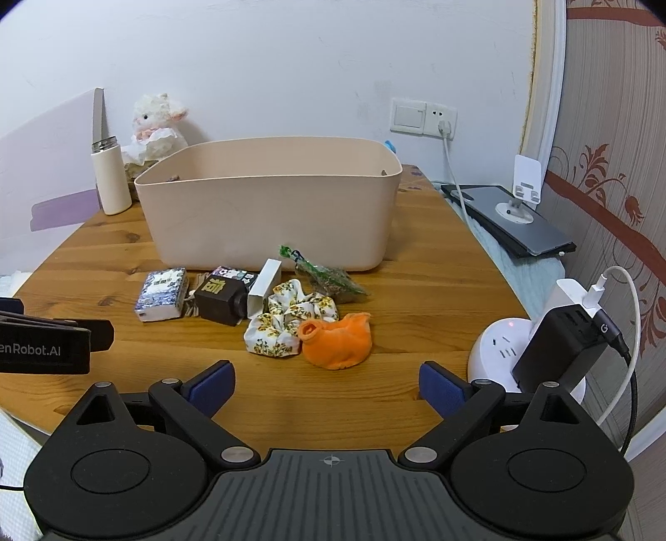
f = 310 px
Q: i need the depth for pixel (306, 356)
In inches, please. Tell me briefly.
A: Pixel (306, 356) sits 10.2 inches from the camera.
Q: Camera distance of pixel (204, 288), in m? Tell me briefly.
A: From the lens, pixel (204, 288) is about 0.285 metres away.
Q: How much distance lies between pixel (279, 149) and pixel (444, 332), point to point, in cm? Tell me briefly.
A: The distance separating pixel (279, 149) and pixel (444, 332) is roughly 35.8 centimetres.
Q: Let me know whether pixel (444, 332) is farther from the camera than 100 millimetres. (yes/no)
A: yes
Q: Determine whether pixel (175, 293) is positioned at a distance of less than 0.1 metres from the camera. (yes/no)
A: no
